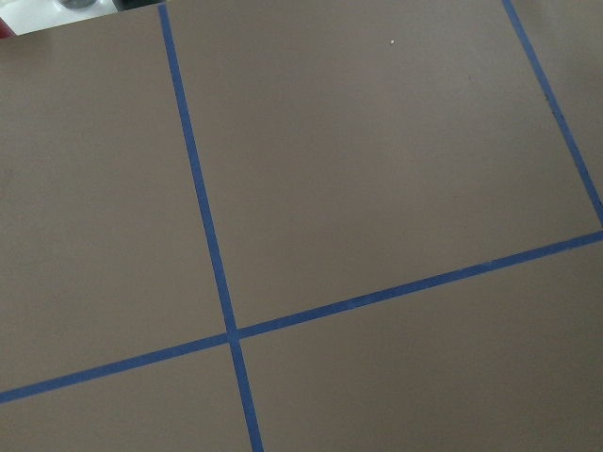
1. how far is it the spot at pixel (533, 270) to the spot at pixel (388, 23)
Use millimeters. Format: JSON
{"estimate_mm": 323}
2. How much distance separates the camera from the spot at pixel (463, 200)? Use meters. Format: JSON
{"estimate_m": 0.463}
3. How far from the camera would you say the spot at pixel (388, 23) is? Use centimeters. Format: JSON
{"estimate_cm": 51.6}
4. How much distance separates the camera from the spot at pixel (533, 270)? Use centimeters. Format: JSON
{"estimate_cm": 44.5}
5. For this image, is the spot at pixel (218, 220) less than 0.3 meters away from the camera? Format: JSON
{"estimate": false}
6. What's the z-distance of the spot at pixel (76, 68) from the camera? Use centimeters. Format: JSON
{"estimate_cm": 49.8}
